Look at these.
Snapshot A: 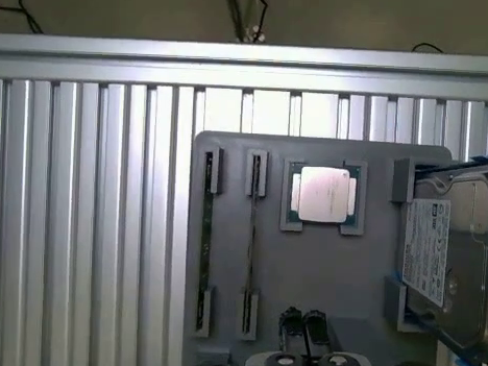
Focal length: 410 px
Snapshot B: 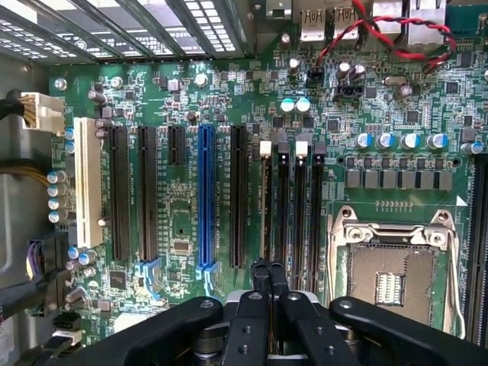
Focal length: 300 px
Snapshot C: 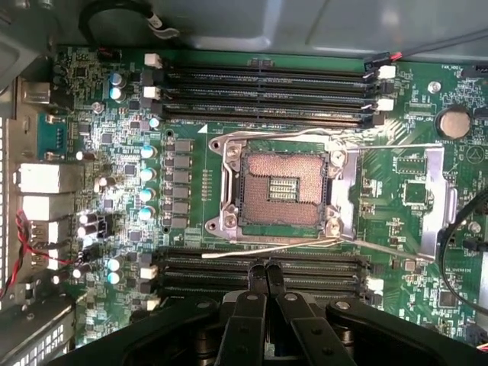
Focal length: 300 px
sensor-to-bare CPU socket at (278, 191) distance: 8.1 inches
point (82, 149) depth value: 8.2 inches
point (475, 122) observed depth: 8.0 inches
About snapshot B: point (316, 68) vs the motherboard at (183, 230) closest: Point (316, 68)
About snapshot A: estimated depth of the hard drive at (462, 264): 7.9 inches
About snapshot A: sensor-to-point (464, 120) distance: 13.0 inches
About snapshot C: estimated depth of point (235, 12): 6.3 inches
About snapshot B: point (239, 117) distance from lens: 7.6 inches
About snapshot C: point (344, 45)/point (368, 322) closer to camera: Point (368, 322)
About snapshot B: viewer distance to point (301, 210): 7.4 inches
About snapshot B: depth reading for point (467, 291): 7.1 inches
